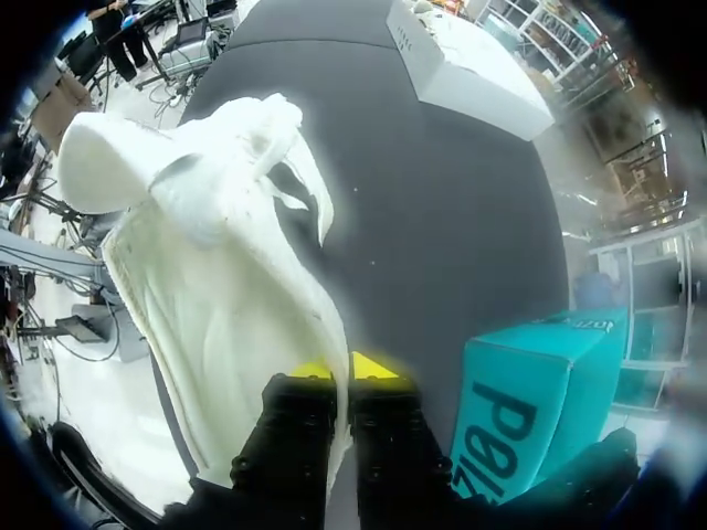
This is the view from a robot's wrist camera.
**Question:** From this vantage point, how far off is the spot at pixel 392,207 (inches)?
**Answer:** 10 in.

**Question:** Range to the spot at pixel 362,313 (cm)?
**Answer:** 25 cm.

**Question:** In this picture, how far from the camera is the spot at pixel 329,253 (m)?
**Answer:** 0.25 m.

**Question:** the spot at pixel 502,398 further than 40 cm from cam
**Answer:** No.

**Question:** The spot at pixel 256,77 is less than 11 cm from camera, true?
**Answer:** No.

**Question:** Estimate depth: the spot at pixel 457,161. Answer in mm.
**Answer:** 292 mm.

